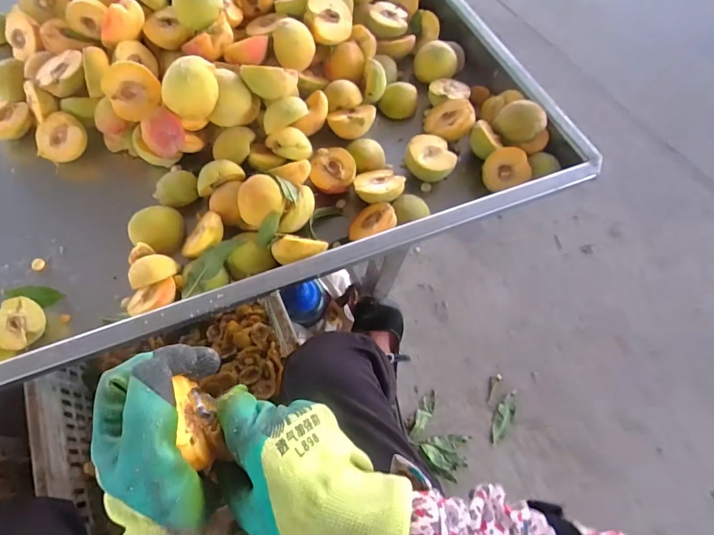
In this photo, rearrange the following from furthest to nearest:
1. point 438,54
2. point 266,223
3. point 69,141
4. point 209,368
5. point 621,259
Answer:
point 621,259 > point 438,54 > point 69,141 > point 266,223 > point 209,368

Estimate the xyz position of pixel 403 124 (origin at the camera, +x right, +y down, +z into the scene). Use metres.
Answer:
(0.068, -0.219, 0.633)

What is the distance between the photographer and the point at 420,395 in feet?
2.77

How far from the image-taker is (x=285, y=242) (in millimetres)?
439

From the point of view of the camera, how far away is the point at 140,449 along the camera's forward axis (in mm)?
214

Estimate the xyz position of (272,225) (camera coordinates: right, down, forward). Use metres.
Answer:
(-0.098, -0.048, 0.451)

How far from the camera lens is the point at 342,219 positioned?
53.2cm

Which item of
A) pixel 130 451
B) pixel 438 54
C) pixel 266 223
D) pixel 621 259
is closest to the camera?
pixel 130 451

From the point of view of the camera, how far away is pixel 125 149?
52.4 cm

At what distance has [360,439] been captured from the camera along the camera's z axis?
400 mm

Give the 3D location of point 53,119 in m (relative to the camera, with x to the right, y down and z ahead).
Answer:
(-0.402, -0.196, 0.494)

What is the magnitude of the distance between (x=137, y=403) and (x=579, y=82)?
1.49 metres

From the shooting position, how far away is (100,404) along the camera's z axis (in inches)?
9.40

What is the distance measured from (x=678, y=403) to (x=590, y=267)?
1.088 ft

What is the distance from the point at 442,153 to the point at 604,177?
2.736 ft

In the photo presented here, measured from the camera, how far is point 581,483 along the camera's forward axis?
854mm

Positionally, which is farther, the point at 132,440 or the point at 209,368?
the point at 209,368

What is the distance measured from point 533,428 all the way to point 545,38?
1.29 metres

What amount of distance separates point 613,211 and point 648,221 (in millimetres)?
82

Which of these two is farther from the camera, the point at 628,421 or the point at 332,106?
the point at 628,421

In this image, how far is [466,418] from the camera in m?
0.84

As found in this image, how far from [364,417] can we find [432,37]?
1.870 feet
